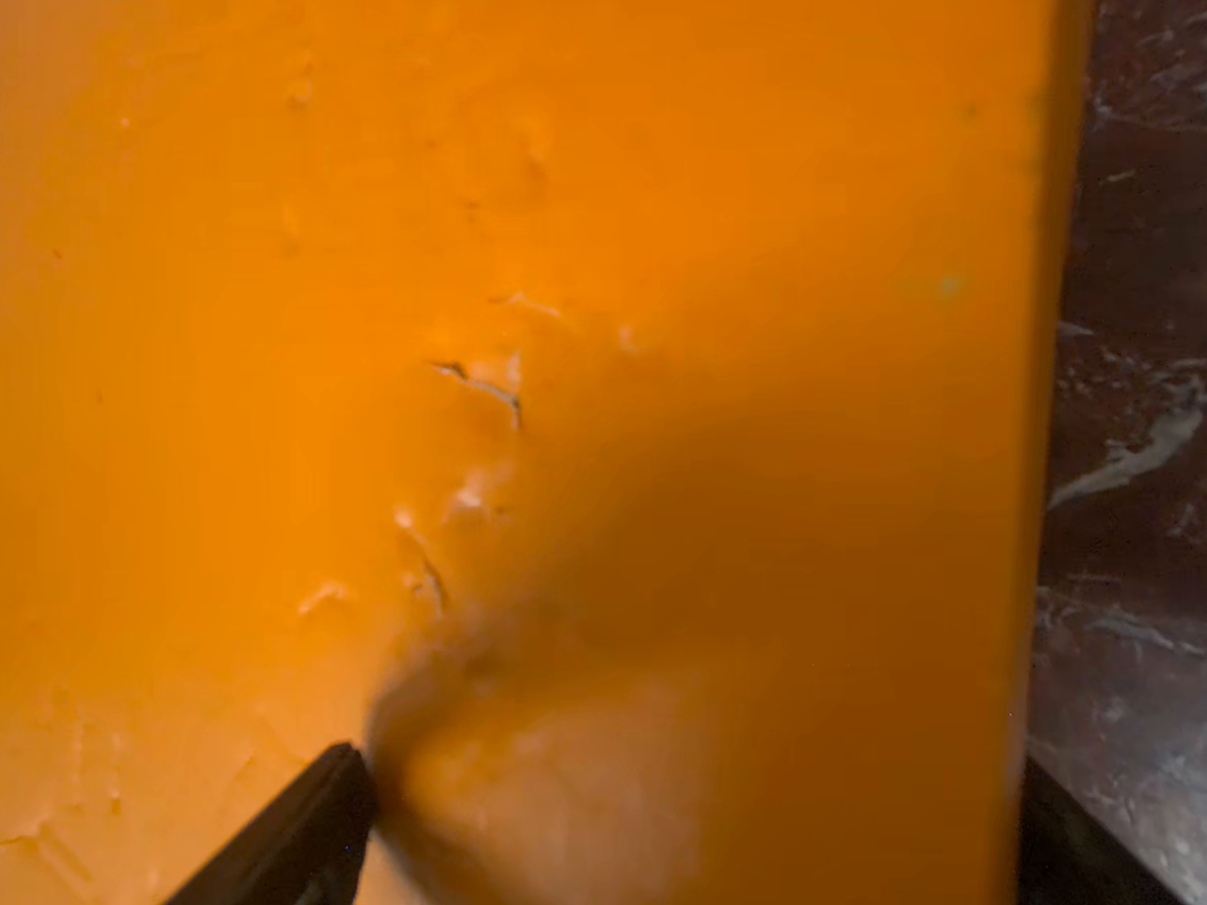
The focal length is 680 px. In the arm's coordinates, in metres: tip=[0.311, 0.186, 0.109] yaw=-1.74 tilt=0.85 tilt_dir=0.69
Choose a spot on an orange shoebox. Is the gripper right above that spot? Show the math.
Orange shoebox: at (449, 160)
Where the gripper would land: (672, 780)
Error right in the image ≈ -0.015 m
Error up in the image ≈ 0.078 m
Image right, in the arm's axes = (cos(yaw), sin(yaw)) = (cos(-1.74), sin(-1.74)) = (-0.168, -0.986)
Image up, in the arm's axes = (-sin(yaw), cos(yaw)) = (0.986, -0.168)
Move = error right × image right + error up × image up = -0.015 × (-0.168, -0.986) + 0.078 × (0.986, -0.168) = (0.079, 0.002) m
Goal = tip + move = (0.311, 0.186) + (0.079, 0.002) = (0.390, 0.188) m
Length of the move = √(0.079² + 0.002²) = 0.079 m
Lined up (within 0.02 m)? 0.079 ≥ 0.02, so no
